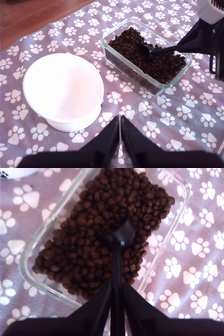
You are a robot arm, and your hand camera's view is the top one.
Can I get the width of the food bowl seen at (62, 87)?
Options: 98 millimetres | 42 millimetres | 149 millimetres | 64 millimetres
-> 149 millimetres
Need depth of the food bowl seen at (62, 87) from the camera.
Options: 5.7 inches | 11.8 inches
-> 11.8 inches
